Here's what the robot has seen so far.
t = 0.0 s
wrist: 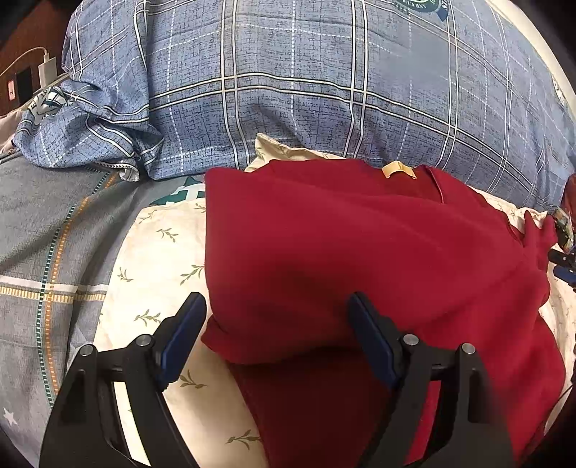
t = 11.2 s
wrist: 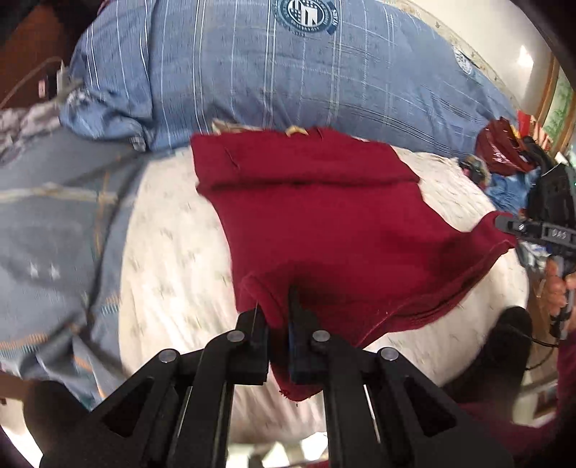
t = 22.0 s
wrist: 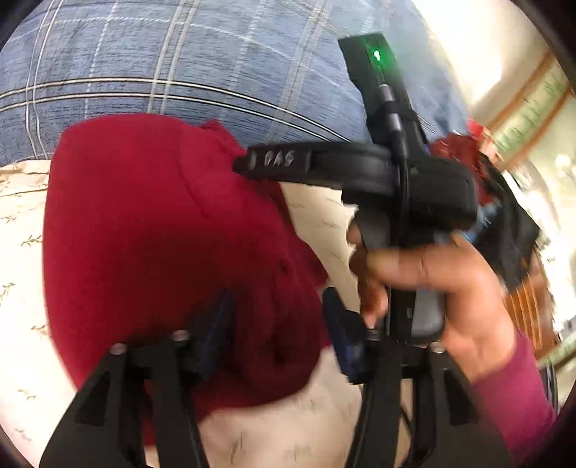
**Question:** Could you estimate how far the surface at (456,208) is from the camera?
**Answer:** 7.3 cm.

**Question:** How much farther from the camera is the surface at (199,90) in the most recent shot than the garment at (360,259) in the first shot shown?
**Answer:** 6.4 cm.

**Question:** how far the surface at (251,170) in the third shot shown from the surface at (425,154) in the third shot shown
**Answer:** 9.8 cm.

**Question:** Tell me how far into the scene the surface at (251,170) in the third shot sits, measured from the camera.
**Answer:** 13.0 cm.

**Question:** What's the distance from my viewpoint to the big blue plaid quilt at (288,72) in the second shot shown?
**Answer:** 37.8 cm.

